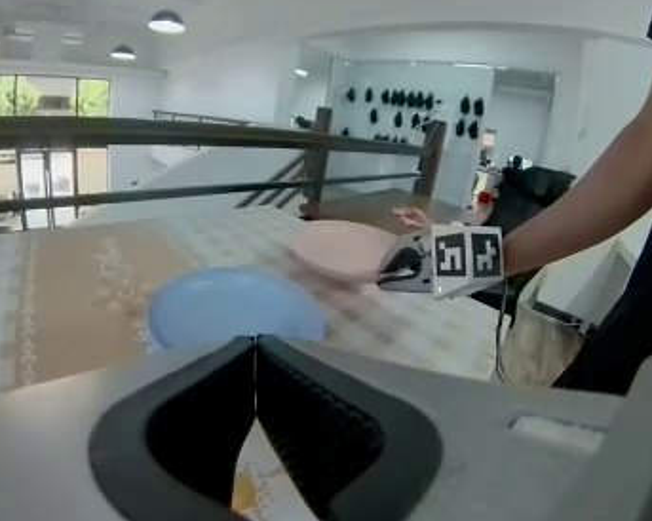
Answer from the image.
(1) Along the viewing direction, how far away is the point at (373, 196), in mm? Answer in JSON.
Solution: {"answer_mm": 1601}
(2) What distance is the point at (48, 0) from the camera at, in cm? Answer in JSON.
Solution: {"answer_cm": 205.4}
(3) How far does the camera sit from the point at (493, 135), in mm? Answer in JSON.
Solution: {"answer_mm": 3656}
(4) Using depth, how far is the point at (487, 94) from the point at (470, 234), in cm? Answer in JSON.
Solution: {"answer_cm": 417.5}
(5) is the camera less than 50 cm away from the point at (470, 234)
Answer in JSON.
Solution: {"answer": true}
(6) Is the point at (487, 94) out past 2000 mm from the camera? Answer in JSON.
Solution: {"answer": true}
